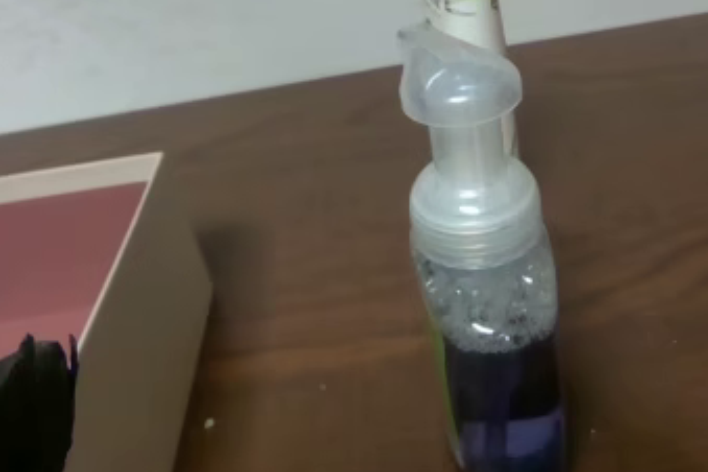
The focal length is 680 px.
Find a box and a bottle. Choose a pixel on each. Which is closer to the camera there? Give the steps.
Box: pixel (49, 253), depth ≈ 35.0 cm
Bottle: pixel (485, 270), depth ≈ 19.7 cm
Depths: 19.7 < 35.0
Closer to the camera: bottle
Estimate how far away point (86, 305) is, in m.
0.370
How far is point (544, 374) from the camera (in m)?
0.213
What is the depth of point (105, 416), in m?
0.231
